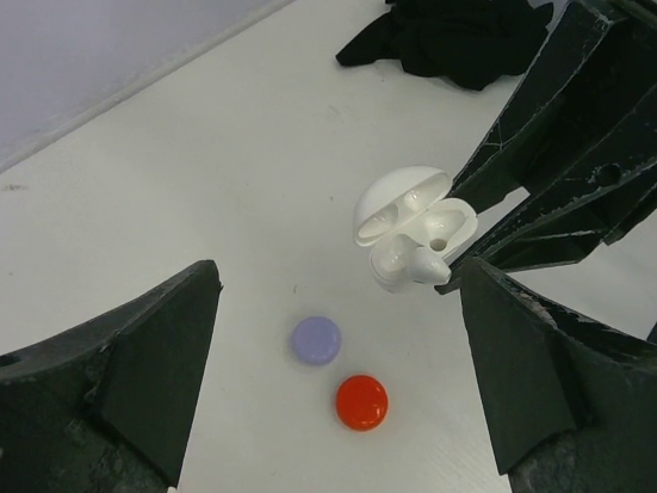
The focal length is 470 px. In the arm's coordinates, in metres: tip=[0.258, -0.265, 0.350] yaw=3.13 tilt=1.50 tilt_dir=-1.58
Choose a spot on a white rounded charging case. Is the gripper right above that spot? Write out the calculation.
White rounded charging case: pixel (415, 229)
Spot straight below the gripper: (340, 444)
Offset right in the image ≈ 0.031 m
Offset up in the image ≈ 0.030 m
Image right, in the arm's axes = (cos(yaw), sin(yaw)) = (cos(3.13), sin(3.13)) = (-1.000, 0.012)
Image up, in the arm's axes = (-sin(yaw), cos(yaw)) = (-0.012, -1.000)
Move = offset right × image right + offset up × image up = 0.031 × (-1.000, 0.012) + 0.030 × (-0.012, -1.000) = (-0.031, -0.030) m
Target = tip + move = (0.258, -0.265) + (-0.031, -0.030) = (0.227, -0.295) m
Distance to move = √((-0.031)² + (-0.030)²) = 0.043 m
Lined up (within 0.02 m)? 0.043 ≥ 0.02, so no
